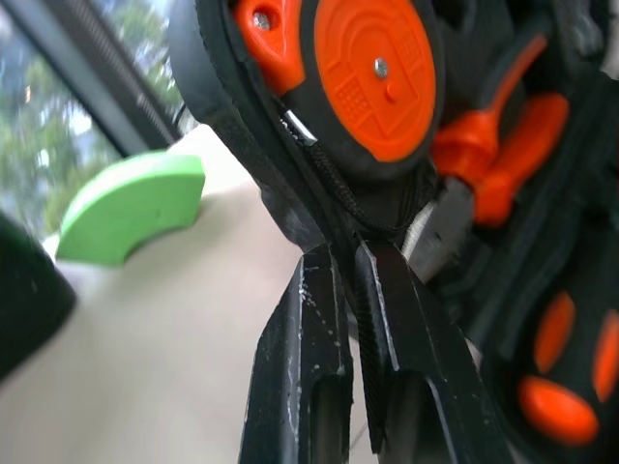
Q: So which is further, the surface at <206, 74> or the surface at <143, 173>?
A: surface at <143, 173>
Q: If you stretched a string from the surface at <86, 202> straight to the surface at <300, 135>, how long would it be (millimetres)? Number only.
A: 234
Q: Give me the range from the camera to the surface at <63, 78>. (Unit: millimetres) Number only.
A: 571
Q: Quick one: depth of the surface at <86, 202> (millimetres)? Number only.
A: 261
